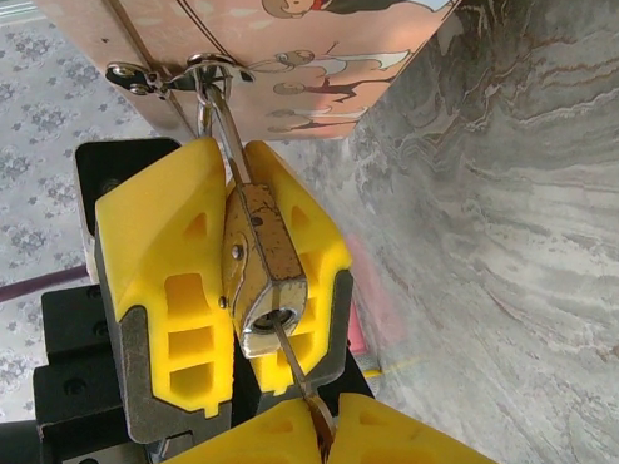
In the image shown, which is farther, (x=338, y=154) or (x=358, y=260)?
(x=358, y=260)

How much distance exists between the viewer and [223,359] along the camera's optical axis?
0.11 m

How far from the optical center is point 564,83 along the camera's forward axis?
12.9 centimetres

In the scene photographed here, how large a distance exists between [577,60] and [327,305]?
0.09m

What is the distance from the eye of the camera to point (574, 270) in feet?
0.47

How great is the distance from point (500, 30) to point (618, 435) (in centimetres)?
12.8

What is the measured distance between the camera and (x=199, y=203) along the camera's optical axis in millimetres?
97

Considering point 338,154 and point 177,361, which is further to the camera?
point 338,154

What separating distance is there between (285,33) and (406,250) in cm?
22.2

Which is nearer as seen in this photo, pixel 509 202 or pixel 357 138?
pixel 509 202

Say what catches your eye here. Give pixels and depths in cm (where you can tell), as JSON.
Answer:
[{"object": "keyhole", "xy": [277, 320], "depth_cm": 9.2}, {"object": "thin key", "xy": [297, 370]}, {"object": "brass padlock", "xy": [260, 266], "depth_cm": 8.7}]

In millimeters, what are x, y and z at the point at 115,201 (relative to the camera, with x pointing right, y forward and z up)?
(-42, 107, 7)

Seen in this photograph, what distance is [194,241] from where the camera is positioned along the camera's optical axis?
0.321 feet

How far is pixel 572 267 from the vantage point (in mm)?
145

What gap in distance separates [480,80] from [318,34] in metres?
0.09

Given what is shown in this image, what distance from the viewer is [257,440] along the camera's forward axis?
0.241ft

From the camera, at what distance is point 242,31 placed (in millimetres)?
104

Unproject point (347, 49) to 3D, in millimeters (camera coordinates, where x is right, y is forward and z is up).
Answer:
(9, 121, 45)
